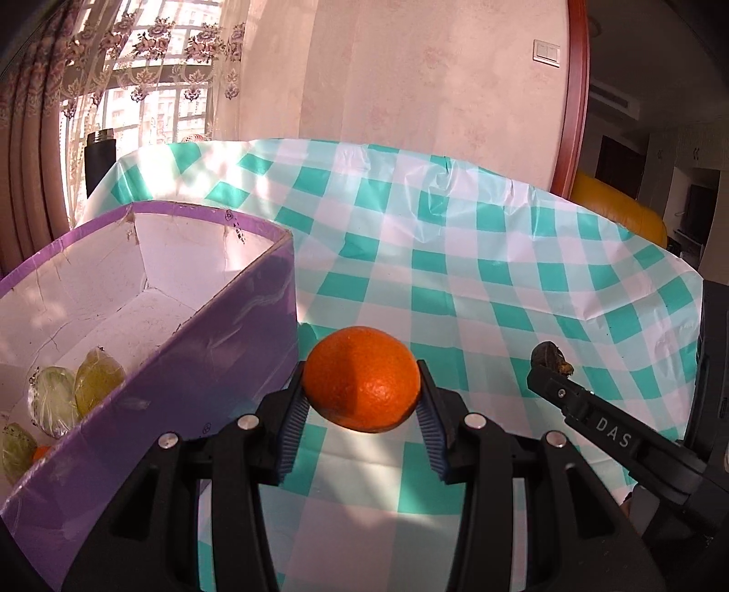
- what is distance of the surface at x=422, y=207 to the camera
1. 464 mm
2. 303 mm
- 1
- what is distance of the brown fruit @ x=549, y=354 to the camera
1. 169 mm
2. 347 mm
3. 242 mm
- 1
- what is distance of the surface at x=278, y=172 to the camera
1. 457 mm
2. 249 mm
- 1
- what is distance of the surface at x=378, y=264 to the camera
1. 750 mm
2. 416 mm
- 2
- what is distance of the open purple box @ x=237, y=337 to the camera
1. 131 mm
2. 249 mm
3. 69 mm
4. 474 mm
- 1
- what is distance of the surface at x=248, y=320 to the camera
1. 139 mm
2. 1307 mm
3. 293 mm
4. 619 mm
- 1
